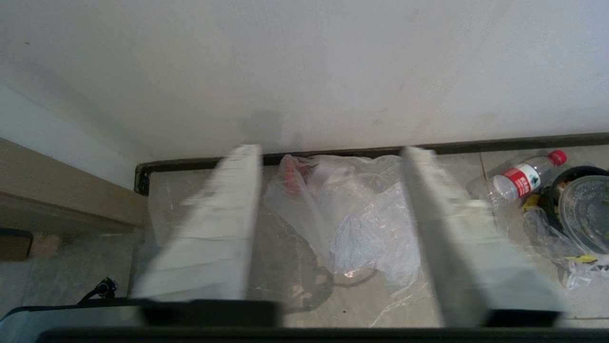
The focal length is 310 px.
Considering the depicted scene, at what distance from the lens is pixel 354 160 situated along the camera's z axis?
2.300ft

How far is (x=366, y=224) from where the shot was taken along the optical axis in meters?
0.664

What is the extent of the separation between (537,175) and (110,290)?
0.863m

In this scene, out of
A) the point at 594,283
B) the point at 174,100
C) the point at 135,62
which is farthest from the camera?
the point at 594,283

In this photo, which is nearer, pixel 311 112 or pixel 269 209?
pixel 311 112

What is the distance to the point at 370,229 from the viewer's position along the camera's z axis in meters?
0.660

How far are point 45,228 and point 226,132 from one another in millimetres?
417

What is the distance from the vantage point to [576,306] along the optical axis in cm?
59.5

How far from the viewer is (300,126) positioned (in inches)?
23.16

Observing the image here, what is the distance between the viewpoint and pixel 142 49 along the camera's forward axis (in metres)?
0.375

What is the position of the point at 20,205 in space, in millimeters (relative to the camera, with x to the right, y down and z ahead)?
(-420, 47, 449)

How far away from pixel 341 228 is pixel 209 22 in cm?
47.1

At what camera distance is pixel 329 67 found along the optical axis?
0.421m

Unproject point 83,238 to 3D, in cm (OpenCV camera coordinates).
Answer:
(-51.6, 15.1, 70.6)

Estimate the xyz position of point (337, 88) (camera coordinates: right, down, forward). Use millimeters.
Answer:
(47, -129, 469)

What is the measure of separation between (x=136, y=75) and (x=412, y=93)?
1.344 feet

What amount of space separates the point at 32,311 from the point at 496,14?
0.707 m

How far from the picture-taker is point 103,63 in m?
0.394

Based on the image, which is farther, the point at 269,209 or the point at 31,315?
the point at 269,209

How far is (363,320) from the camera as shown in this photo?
0.607 m

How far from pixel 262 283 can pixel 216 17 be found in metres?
0.508

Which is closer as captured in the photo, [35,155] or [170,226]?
[35,155]

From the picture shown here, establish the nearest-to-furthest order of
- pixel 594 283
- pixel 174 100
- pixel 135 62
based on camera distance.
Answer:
pixel 135 62 < pixel 174 100 < pixel 594 283
